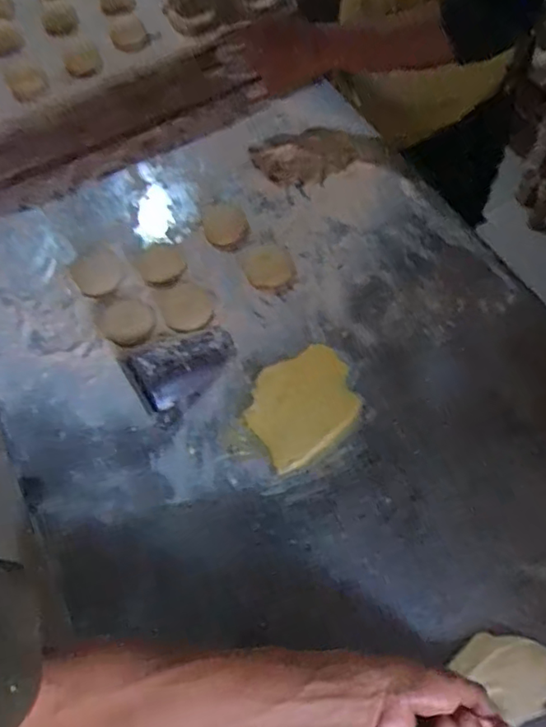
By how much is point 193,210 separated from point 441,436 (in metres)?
0.471

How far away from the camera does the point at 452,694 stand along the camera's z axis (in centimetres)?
44.9

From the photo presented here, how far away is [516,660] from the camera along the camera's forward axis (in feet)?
1.673

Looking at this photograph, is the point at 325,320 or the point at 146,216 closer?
the point at 325,320

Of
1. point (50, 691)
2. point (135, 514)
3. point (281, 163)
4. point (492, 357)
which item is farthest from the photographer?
point (281, 163)

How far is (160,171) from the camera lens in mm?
879

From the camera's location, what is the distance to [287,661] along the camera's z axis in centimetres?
43.2

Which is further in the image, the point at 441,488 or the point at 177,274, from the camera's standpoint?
the point at 177,274

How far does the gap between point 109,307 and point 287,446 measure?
1.020ft

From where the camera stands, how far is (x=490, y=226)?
201.3cm

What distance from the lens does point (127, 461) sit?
2.082 ft

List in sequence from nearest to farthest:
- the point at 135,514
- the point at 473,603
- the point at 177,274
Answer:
the point at 473,603
the point at 135,514
the point at 177,274

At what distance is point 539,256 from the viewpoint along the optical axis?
1.996 m

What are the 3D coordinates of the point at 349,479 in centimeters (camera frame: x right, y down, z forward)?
(7.9, 12.1, 59.3)

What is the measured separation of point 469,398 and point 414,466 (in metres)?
0.107

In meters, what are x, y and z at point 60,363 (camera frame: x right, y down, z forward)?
(-0.265, 0.000, 0.712)

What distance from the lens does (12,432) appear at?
0.669m

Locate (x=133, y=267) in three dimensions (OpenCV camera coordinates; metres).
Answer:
(-0.190, -0.131, 0.776)

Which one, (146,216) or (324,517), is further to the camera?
(146,216)

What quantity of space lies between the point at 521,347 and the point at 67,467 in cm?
53.6

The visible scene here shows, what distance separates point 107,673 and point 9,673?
73 millimetres

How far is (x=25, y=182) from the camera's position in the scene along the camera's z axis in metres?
0.890

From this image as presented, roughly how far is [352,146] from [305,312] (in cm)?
31.7
